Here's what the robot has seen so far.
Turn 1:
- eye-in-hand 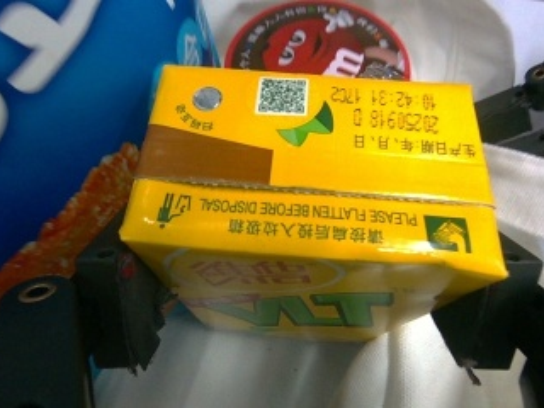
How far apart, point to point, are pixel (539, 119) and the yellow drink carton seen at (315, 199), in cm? 17.4 cm
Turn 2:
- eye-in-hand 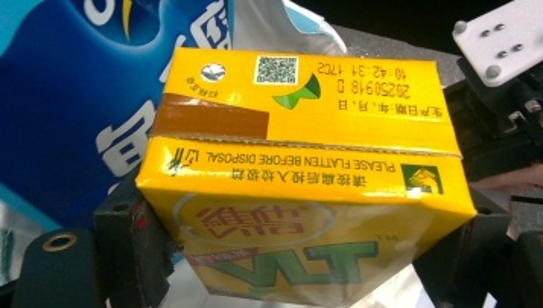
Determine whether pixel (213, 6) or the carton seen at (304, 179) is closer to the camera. the carton seen at (304, 179)
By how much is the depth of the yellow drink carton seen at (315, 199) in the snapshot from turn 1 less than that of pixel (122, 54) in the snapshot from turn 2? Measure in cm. 6.3 cm
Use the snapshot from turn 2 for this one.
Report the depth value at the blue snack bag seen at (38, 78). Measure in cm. 9.4 cm
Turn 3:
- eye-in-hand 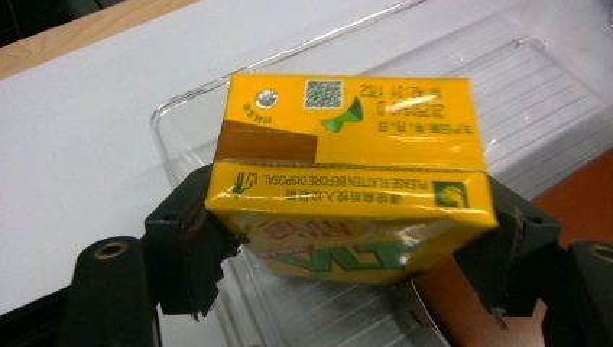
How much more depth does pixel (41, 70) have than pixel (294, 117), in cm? 18.1 cm
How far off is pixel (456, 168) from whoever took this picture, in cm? 6.9 cm
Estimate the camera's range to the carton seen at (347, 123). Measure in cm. 7.5 cm
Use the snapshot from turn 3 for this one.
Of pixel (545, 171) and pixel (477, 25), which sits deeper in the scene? pixel (477, 25)
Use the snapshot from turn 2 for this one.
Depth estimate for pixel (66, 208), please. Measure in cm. 12.2 cm
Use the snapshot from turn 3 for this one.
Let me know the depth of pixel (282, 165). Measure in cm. 7.2 cm
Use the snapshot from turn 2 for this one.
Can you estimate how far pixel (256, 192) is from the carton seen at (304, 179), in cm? 1.0 cm
